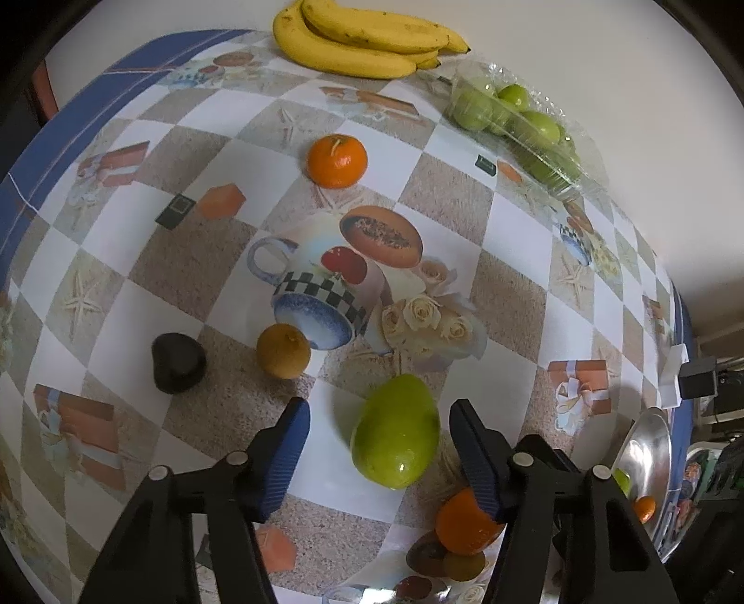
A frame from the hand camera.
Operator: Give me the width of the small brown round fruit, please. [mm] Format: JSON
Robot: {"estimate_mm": 26}
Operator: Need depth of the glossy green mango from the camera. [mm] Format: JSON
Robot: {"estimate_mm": 111}
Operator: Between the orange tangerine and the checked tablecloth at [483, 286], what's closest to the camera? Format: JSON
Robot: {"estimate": "orange tangerine"}
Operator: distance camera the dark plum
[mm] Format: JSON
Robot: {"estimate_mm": 104}
